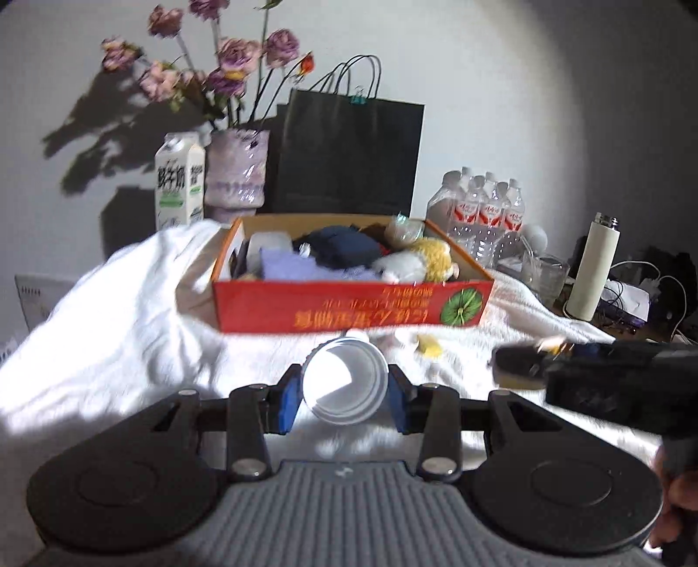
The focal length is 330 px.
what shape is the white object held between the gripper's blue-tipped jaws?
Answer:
round, like a disc
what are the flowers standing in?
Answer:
a pale pink vase
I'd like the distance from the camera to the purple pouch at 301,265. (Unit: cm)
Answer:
39.7 cm
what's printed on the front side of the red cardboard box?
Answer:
It has upside-down gold lettering and a green leaf-like graphic.
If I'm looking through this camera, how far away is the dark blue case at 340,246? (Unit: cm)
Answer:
42.8 cm
